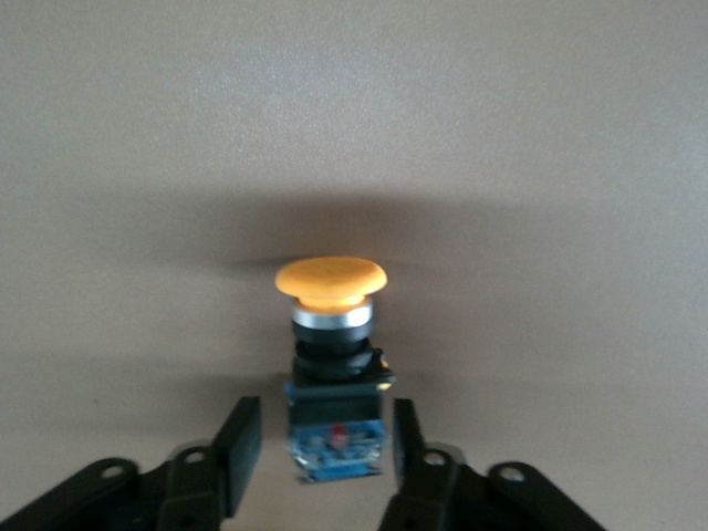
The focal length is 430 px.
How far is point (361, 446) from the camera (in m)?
0.16
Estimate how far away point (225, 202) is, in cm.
16.4
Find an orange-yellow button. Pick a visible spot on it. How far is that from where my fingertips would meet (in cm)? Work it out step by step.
Where the fingertips would meet: at (328, 423), depth ≈ 16.4 cm
Orange-yellow button: at (330, 284), depth ≈ 14.8 cm
Ahead = object depth − fingertip depth = 14.8 − 16.4 = -1.6 cm
Right of the fingertips ≈ 0.2 cm
Down from the fingertips ≈ -5.4 cm
Straight-line distance = √(ahead² + right² + down²) = √((-1.6)² + 0.2² + (-5.4)²) = 5.6 cm
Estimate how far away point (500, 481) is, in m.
0.10
